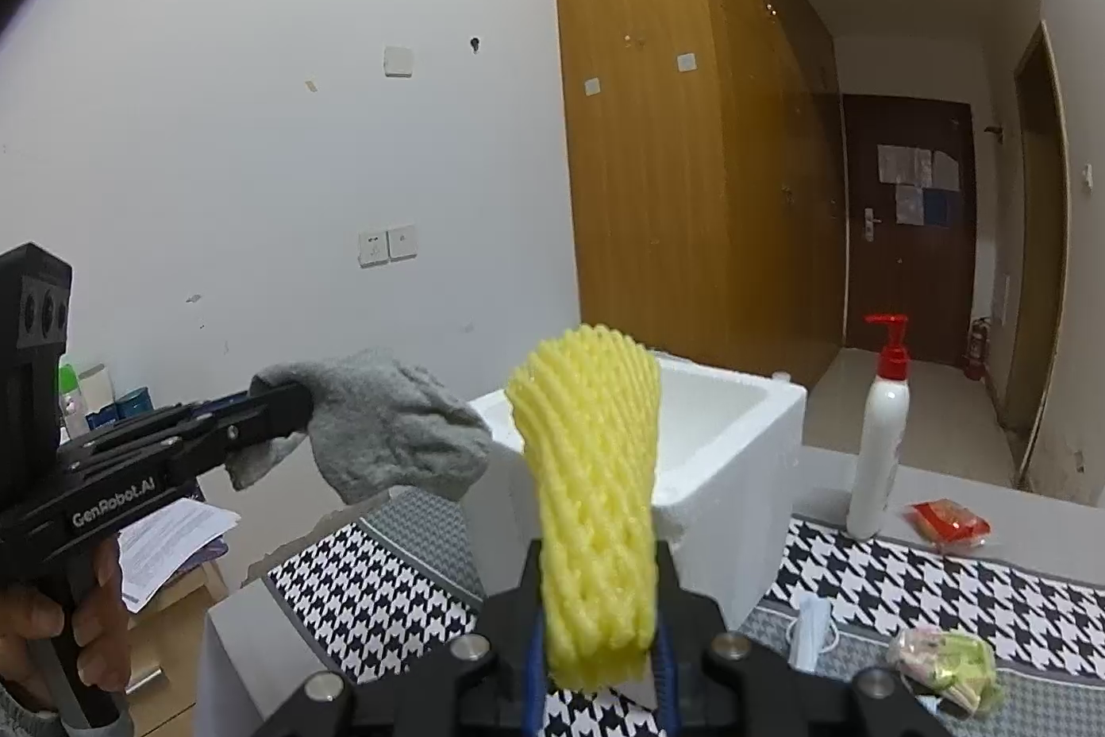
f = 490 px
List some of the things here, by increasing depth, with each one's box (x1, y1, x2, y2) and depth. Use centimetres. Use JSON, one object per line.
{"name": "green plastic package", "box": [887, 627, 1005, 716], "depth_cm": 21.7}
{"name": "white foam box", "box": [461, 358, 807, 629], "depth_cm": 24.3}
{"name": "white face mask", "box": [789, 595, 840, 673], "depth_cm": 25.9}
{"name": "white pump bottle", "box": [846, 314, 910, 540], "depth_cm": 34.7}
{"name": "red snack packet", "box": [910, 499, 991, 546], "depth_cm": 36.2}
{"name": "white paper sheet", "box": [931, 151, 961, 192], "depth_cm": 251.8}
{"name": "white paper sheet", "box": [913, 149, 934, 187], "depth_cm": 264.0}
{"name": "white paper sheet", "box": [877, 144, 916, 184], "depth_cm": 272.5}
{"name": "white paper sheet", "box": [895, 184, 924, 226], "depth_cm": 278.1}
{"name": "brown door", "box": [843, 95, 976, 365], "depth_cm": 292.2}

